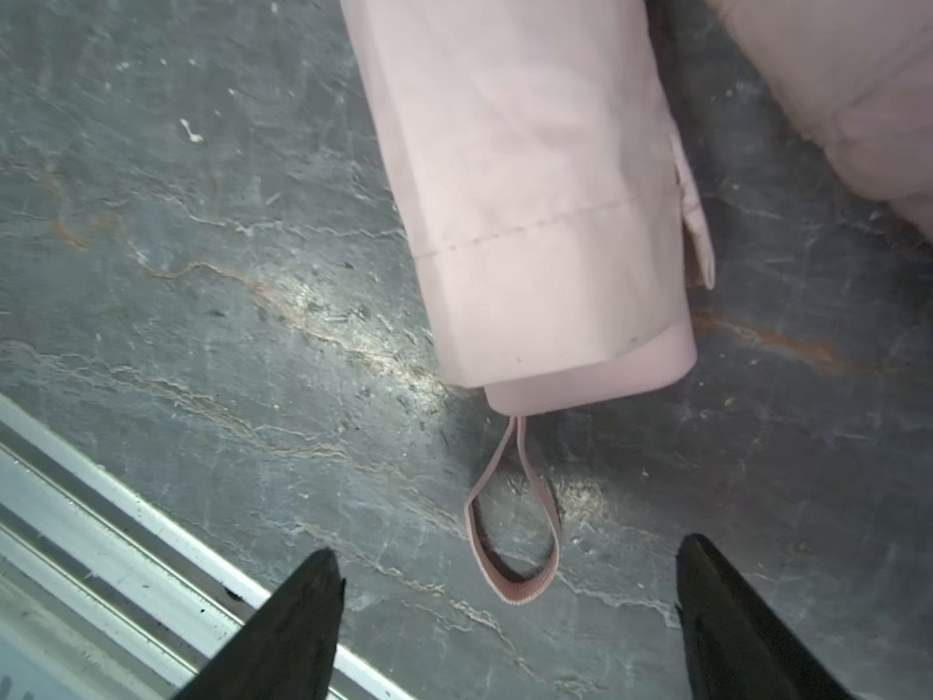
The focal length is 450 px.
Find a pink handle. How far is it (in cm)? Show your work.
Position in the image: (518, 594)
Edge pixels: (467, 528), (553, 498)
Size in the image = sqrt((553 - 467)^2 + (528 - 498)^2) = 91 px
True size ≈ 3.0 cm
Depth = focal length * true size / size in the image = 450 * 3.0 / 91 = 14.8 cm
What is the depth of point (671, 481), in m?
0.133
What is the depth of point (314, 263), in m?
0.139
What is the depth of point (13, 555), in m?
0.175
